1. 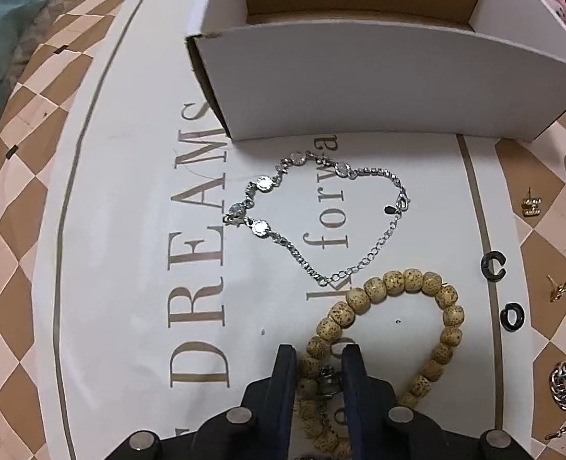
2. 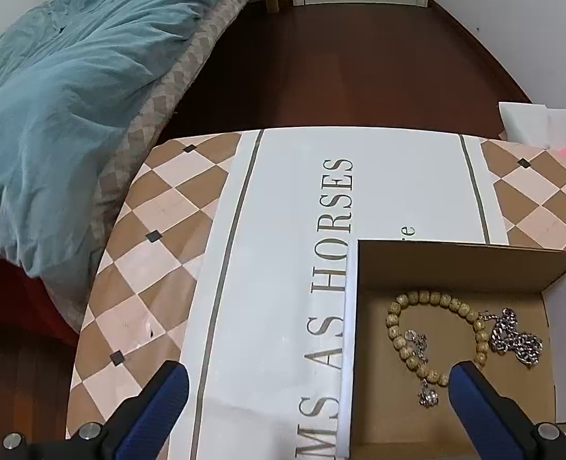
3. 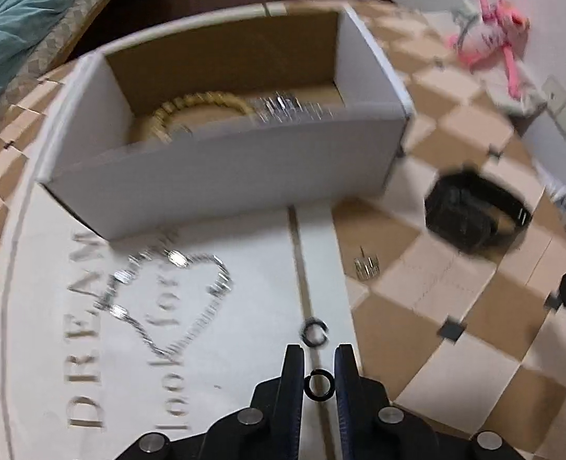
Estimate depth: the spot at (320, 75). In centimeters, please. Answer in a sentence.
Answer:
It's about 23.5 cm away.
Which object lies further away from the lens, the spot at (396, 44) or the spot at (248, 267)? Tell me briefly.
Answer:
Farther: the spot at (396, 44)
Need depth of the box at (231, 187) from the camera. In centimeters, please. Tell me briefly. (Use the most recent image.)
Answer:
Approximately 16.4 cm.
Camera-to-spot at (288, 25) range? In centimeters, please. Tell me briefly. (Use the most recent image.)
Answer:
Depth: 19.3 cm.
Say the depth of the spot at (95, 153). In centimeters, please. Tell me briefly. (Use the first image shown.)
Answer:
16.9 cm, roughly.
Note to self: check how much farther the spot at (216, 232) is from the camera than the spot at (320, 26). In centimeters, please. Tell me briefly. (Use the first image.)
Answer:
Looks like 5.5 cm.
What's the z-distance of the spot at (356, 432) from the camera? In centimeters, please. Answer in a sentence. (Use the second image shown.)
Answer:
It's 17.9 cm away.
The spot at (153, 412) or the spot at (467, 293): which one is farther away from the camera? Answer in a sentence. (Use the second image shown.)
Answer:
It would be the spot at (467, 293).
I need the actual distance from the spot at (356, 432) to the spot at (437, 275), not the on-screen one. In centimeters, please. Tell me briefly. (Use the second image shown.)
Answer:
Roughly 12.2 cm.
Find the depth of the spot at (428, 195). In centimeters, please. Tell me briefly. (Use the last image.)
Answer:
Looks like 17.3 cm.
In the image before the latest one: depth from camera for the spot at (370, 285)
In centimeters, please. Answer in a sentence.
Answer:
It's roughly 22.6 cm from the lens.
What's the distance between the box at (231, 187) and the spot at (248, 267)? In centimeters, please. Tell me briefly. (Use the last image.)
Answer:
4.4 cm
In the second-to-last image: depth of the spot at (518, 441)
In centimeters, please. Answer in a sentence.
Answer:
It's 4.9 cm away.
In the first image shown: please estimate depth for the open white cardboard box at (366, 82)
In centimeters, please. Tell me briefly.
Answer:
About 11.9 cm.
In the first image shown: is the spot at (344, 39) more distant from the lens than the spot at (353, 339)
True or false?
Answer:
false
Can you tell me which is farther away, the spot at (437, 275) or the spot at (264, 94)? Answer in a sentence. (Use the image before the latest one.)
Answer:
The spot at (264, 94) is farther.
